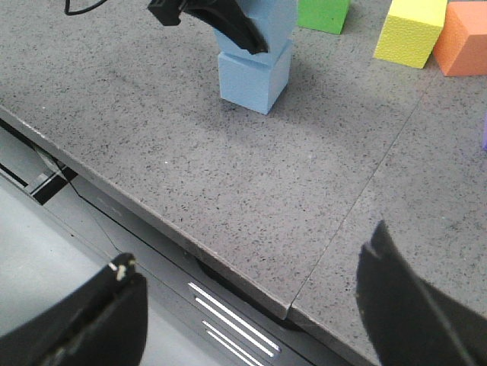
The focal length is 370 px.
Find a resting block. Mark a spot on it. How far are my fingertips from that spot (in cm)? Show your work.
Where the fingertips would meet: pixel (250, 277), depth: about 11.7 cm
Resting block: pixel (415, 22), depth: about 41.8 cm
Ahead = object depth - fingertip depth = 41.8 - 11.7 = 30.1 cm
Right of the fingertips: about 18.9 cm
Down from the fingertips: about -19.9 cm
Straight-line distance = sqrt(ahead^2 + right^2 + down^2) = sqrt(30.1^2 + 18.9^2 + (-19.9)^2) = 40.7 cm
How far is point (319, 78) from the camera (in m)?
0.451
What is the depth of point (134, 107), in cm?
42.5
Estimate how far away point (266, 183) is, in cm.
36.8
